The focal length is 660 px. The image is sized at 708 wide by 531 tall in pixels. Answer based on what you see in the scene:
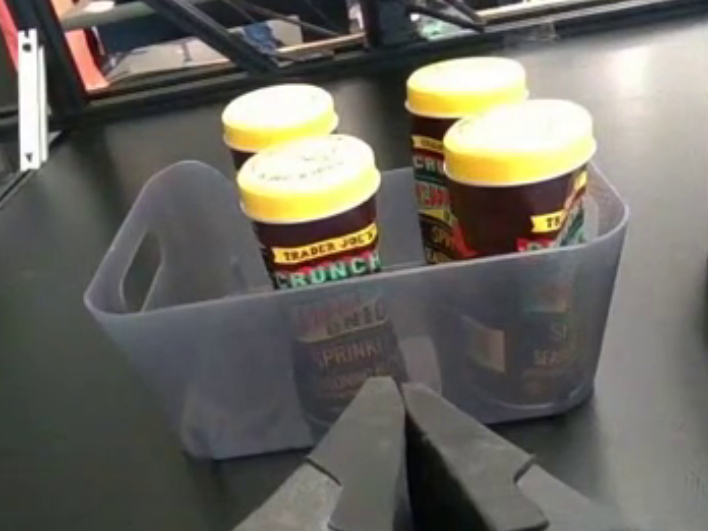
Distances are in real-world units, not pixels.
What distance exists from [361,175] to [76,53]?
69.5cm

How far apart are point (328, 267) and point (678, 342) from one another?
0.537ft

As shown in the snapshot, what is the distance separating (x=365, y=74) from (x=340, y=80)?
0.086 feet

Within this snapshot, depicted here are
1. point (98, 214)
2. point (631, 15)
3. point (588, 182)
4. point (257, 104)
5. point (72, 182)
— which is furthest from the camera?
point (631, 15)

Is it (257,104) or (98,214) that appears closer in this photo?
(257,104)

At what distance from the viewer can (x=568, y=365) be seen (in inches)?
9.74

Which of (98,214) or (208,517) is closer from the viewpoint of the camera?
(208,517)

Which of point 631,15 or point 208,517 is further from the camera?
point 631,15

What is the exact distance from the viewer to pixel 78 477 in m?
0.279

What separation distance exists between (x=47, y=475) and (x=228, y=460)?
0.085m

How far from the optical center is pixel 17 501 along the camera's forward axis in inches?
10.70

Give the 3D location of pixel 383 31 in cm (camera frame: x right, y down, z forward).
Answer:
(3.0, -24.4, 70.2)

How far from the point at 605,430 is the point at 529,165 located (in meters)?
0.111

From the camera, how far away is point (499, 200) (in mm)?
220

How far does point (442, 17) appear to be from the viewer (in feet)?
2.335

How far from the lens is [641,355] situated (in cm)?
28.5

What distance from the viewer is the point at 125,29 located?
1073 mm

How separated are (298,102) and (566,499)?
24.6 cm

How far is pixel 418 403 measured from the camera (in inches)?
3.71

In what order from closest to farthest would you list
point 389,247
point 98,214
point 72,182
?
point 389,247 < point 98,214 < point 72,182

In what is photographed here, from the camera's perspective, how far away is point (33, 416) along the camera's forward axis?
31.9 cm

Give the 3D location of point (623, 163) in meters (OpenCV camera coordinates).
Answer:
(0.174, -0.066, 0.436)

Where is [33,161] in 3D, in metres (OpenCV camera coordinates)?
(-0.323, -0.104, 0.655)
